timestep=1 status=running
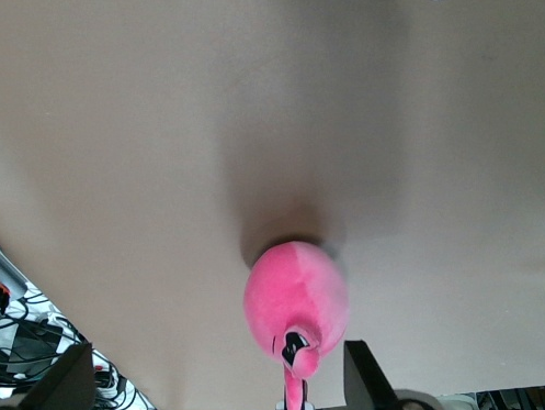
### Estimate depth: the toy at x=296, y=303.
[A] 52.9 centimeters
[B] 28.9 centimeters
A

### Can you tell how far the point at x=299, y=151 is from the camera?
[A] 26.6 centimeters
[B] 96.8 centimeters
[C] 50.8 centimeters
C

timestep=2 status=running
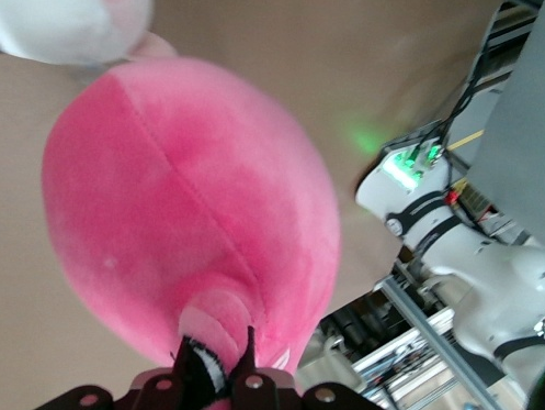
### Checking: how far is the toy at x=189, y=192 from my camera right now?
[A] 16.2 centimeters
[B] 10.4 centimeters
A

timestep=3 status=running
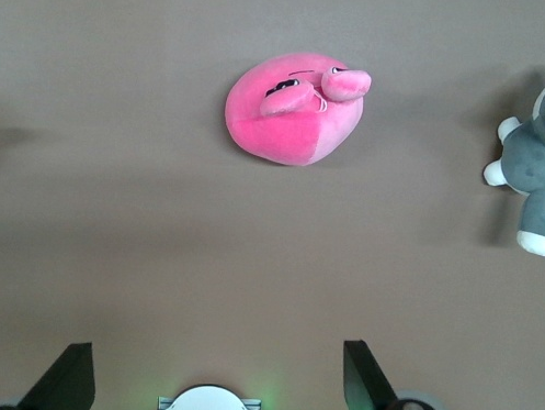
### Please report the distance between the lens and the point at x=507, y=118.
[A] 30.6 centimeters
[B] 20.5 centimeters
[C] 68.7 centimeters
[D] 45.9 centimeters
C

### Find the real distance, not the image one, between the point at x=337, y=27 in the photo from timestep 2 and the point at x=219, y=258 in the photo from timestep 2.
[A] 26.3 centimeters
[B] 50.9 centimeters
B

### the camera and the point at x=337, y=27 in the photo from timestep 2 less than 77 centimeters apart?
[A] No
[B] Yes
B

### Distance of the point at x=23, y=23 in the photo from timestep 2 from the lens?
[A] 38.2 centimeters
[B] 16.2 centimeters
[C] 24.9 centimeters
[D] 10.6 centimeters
C

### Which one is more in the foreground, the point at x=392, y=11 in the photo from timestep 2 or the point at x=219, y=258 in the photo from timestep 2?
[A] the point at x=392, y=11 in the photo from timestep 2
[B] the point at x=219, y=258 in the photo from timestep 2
B

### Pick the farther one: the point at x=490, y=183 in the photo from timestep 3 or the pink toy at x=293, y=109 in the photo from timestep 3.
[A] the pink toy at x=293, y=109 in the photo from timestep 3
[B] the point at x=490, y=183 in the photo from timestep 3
B

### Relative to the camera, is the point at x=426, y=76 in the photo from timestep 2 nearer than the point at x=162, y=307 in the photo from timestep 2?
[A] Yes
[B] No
B

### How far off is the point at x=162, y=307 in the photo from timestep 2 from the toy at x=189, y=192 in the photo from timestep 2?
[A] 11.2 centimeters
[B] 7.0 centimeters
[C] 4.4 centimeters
C

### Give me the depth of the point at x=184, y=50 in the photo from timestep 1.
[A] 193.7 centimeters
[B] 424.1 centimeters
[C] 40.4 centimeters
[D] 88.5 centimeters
C

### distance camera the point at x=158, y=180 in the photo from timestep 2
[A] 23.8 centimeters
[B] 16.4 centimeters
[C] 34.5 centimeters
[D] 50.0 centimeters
B

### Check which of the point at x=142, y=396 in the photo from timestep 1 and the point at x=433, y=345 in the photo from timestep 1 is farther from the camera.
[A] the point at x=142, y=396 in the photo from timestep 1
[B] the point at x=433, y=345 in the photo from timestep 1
A

